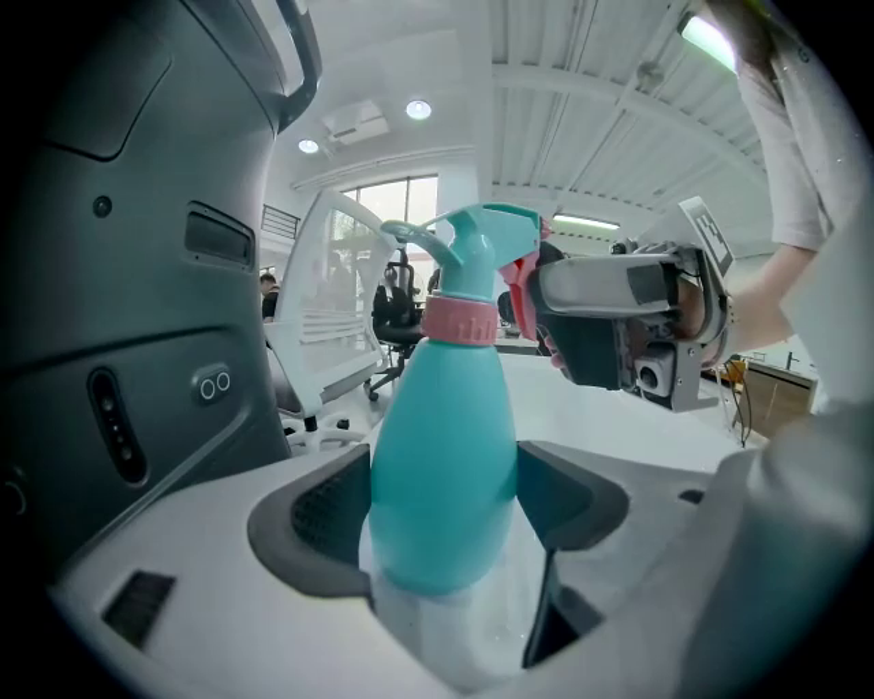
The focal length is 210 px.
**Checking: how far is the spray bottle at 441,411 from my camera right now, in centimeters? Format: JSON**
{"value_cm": 6.4}

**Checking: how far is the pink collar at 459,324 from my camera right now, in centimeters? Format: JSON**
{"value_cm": 6.6}

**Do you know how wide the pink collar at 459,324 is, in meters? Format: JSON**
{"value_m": 0.014}

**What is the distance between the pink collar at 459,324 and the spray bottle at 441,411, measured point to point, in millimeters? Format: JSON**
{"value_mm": 29}

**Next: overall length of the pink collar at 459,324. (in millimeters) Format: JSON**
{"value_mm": 26}

